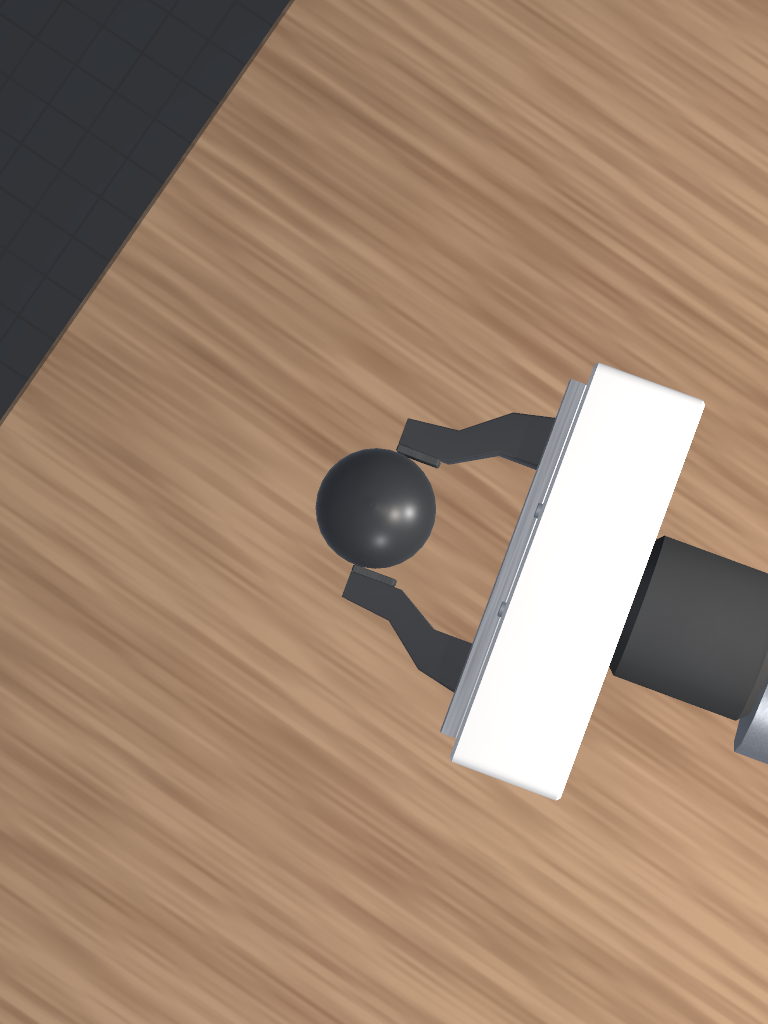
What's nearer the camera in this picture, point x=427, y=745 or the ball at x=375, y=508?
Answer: The ball at x=375, y=508.
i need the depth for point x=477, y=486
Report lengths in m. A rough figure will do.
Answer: Approximately 1.2 m.
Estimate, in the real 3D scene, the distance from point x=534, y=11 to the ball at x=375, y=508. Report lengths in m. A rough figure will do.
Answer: Approximately 0.4 m.
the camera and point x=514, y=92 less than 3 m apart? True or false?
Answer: True.
